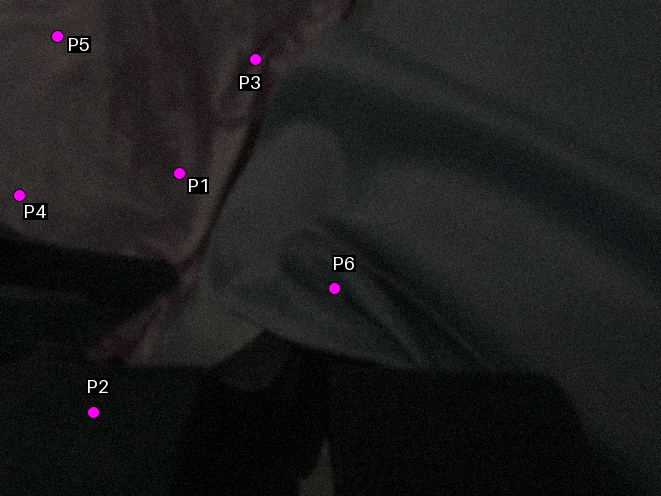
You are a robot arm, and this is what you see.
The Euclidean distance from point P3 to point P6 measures 365 mm.
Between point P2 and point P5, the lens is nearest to point P2.
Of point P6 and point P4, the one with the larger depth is point P4.
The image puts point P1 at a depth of 402 mm.
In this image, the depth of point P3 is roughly 401 mm.
